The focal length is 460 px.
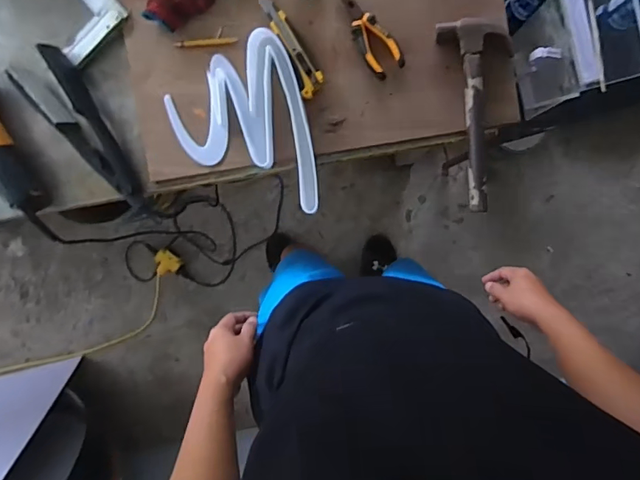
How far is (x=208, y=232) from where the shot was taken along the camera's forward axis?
1525mm

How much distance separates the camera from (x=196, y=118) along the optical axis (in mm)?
755

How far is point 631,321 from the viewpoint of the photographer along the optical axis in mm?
1429

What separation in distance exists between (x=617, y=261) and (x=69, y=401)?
5.623 ft

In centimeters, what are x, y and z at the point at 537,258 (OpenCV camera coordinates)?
(71.1, 6.1, 144.6)

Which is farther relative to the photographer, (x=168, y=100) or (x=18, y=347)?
(x=18, y=347)

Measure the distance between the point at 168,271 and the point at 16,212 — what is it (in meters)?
0.72

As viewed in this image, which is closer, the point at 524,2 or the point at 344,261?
the point at 524,2

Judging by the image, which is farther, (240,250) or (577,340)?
(240,250)

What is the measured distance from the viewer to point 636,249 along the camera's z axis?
1.45 metres

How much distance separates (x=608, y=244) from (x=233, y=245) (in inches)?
48.29

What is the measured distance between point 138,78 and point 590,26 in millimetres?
695

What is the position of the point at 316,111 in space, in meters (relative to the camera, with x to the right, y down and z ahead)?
(-0.002, -0.202, 0.729)

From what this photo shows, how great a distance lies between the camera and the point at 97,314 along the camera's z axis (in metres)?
1.51

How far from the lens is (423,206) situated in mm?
1474

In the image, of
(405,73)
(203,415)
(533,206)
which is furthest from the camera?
(533,206)

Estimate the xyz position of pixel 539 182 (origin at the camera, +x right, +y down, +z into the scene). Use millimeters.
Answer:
(697, -182, 1403)

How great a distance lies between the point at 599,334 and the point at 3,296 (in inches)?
75.18

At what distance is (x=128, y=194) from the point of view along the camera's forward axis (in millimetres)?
757

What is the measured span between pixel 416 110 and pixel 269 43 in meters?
0.25

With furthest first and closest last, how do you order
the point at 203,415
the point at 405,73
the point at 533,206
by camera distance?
1. the point at 533,206
2. the point at 405,73
3. the point at 203,415

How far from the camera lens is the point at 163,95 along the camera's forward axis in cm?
74.3

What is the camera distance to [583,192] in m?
1.42
